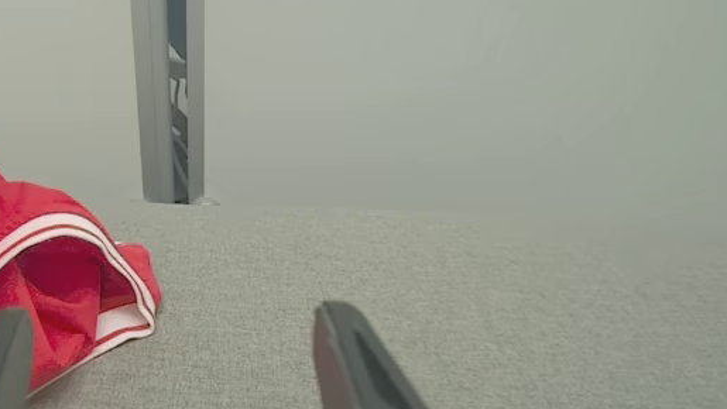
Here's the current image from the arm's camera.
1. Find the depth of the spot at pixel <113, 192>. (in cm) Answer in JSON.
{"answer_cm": 74.0}
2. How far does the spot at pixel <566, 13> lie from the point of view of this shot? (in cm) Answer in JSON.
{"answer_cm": 72.2}
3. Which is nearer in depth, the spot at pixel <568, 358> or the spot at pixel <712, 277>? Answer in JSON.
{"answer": "spot at pixel <568, 358>"}
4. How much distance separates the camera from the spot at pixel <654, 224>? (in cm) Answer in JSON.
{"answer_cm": 49.7}
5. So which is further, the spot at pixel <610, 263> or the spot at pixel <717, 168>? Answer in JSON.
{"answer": "spot at pixel <717, 168>"}
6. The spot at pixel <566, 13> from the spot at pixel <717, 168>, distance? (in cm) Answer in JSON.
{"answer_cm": 23.0}
